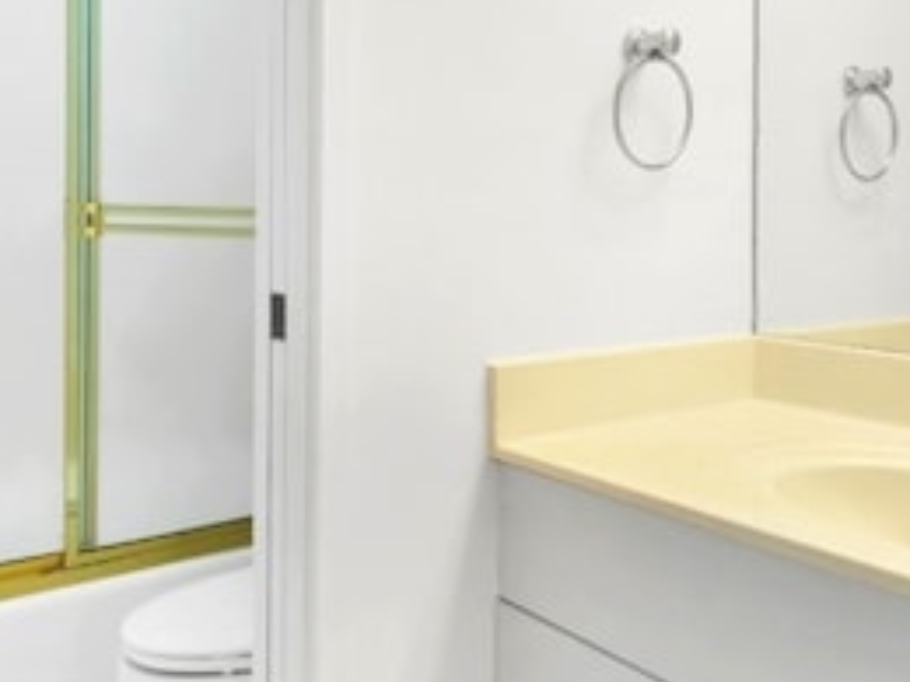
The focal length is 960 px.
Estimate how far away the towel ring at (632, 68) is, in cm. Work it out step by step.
Endpoints: (652, 27), (652, 173)
True span ≈ 22.1 cm
Span in the image = 173 - 27 = 146 px
Distance from the camera = focal length * true span / span in the image = 960 * 22.1 / 146 = 145.3 cm
